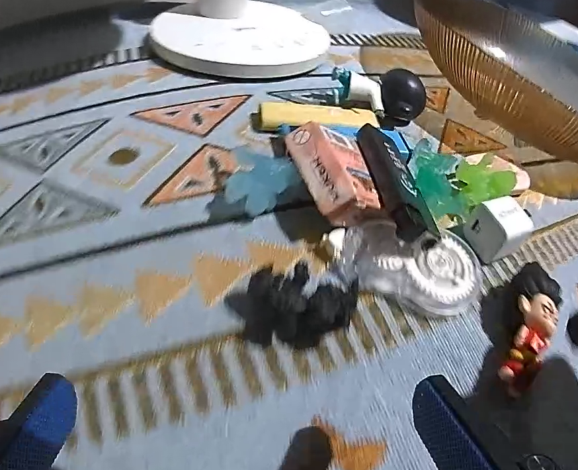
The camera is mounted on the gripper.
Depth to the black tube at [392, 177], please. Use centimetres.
It's about 19.1 cm away.
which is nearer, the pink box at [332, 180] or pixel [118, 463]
Pixel [118, 463] is closest.
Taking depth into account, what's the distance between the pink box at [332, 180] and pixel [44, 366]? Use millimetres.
Around 149 mm.
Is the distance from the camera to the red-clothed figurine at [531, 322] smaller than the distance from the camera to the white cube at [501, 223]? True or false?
True.
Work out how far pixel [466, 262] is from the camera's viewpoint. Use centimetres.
Pixel [466, 262] sits about 19.1 cm away.
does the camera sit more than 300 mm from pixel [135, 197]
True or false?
False.
